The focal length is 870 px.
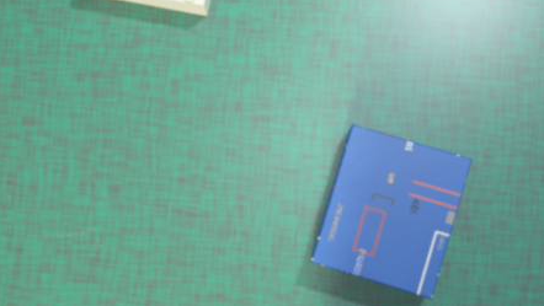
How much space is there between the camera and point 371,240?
19.79 inches

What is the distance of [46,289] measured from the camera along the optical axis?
52.8 cm

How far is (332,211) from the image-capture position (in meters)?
0.504

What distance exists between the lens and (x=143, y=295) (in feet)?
1.729

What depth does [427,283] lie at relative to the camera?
1.640 ft

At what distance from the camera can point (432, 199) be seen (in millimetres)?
504

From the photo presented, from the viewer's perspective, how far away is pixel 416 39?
53.9 cm
